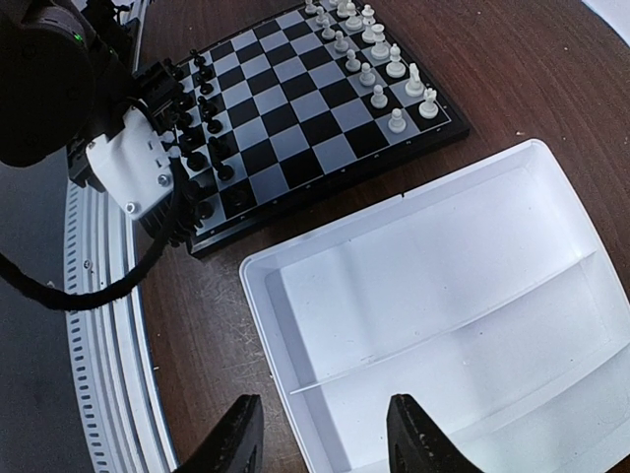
| the spot at pixel (233, 82) range from camera (inches) | 13.6 |
| the spot at pixel (592, 105) range from camera (inches) | 10.5 |
| the spot at pixel (554, 198) range from camera (inches) | 9.4 |
| the spot at pixel (573, 319) range from camera (inches) | 8.4 |
